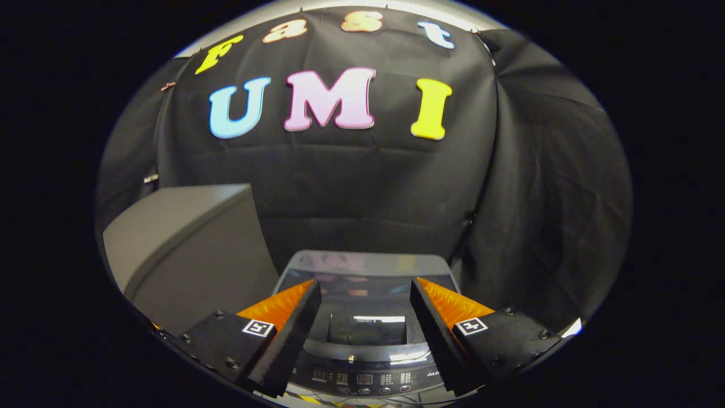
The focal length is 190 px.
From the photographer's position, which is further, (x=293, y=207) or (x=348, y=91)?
(x=293, y=207)

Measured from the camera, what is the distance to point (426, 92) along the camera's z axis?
1.847 ft

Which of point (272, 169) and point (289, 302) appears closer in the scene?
point (289, 302)

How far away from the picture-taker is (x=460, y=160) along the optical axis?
714mm

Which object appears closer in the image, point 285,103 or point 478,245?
point 285,103

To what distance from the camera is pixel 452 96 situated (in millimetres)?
566

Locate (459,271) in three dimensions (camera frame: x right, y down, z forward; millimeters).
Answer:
(548, 397, 937)

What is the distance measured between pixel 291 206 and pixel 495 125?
1.038m

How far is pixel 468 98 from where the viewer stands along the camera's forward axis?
56.5 centimetres

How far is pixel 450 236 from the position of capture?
917 mm

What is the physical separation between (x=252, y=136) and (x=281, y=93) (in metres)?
0.236

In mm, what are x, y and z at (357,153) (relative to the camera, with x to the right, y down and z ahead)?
(-32, -259, 685)

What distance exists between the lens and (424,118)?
622 millimetres

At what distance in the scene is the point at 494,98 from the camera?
543mm

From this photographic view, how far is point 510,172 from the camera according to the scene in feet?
1.991

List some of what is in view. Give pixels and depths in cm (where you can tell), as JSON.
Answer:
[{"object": "washing machine", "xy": [365, 334]}, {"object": "plain grey box-shaped cabinet", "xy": [187, 255]}, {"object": "black cloth wall", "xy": [350, 187], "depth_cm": 75.3}]

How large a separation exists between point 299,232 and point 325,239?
13.0 cm

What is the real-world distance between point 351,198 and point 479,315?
72.5cm
